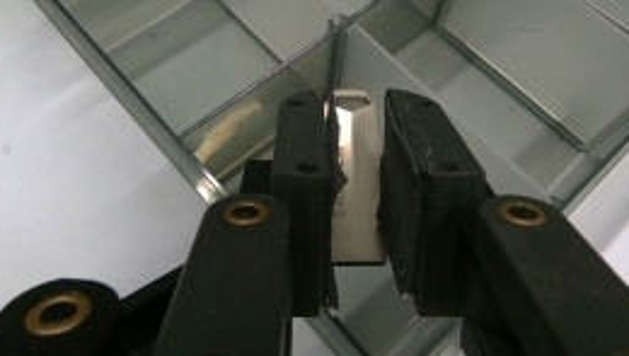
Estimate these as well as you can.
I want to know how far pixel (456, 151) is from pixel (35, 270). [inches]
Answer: about 4.6 in
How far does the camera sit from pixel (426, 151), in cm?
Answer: about 8.0 cm
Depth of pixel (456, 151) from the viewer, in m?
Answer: about 0.080 m
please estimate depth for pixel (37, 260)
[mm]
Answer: about 141 mm
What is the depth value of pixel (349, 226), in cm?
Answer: about 9.5 cm
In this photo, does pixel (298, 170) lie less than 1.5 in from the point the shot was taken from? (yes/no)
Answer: no
